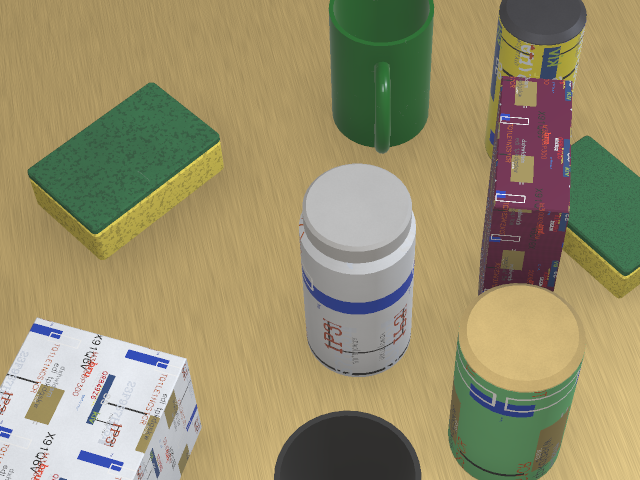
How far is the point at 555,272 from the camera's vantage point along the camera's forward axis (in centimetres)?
72.5

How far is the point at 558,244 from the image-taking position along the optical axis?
0.70m

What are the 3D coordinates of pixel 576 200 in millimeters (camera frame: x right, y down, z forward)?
(164, -25, 856)

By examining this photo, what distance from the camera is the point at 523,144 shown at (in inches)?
27.82

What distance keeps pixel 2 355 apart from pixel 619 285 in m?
0.39

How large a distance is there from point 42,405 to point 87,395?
2.4cm

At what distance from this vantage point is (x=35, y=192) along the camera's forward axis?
0.89 meters

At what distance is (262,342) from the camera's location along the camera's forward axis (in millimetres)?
840

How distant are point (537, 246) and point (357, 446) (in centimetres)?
14.4

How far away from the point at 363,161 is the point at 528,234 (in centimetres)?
24.0

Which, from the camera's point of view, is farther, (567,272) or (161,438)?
(567,272)

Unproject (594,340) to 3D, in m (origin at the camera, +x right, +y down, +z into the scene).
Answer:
(0.170, 0.062, 0.834)

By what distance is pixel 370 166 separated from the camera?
2.436 ft

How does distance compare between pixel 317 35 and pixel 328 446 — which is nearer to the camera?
pixel 328 446

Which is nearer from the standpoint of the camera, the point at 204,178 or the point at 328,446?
the point at 328,446

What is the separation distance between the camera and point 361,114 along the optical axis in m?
0.90

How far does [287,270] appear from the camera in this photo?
0.87m
